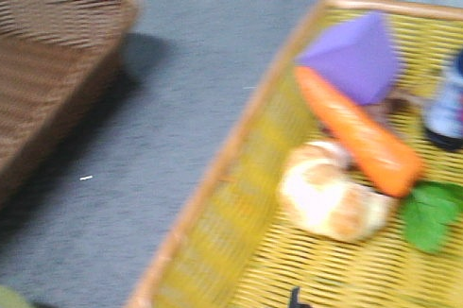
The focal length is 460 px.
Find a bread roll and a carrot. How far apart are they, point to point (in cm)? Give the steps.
Bread roll: at (333, 207), depth ≈ 34.3 cm
Carrot: at (385, 160), depth ≈ 36.6 cm
Offset in the image plane ≈ 5.8 cm
Depth offset = 36.6 − 34.3 = 2.3 cm
Straight-line distance = √(offset in the image plane² + depth offset²) = √(5.8² + 2.3²) = 6.2 cm
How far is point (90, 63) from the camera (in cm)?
43.1
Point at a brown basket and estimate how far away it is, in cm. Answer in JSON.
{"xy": [47, 54], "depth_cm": 53.8}
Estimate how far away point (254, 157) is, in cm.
38.2
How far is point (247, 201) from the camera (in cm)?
37.0
